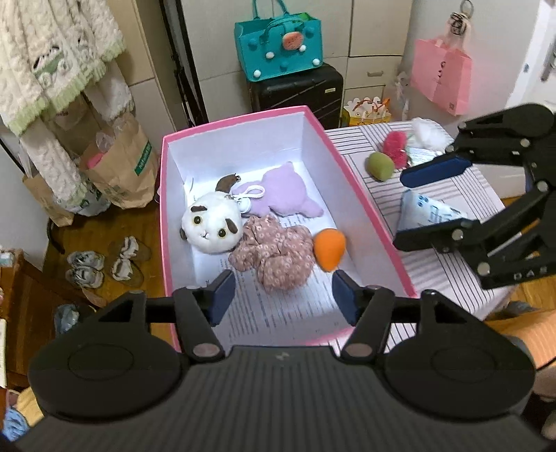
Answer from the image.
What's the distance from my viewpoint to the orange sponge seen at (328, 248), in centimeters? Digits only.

30.3

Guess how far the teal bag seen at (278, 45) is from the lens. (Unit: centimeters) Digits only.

73.5

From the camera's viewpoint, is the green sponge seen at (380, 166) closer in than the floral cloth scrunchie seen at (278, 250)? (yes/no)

no

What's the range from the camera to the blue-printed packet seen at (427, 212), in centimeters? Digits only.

34.3

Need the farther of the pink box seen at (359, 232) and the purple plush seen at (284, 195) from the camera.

purple plush

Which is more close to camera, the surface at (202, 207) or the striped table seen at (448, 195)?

surface at (202, 207)

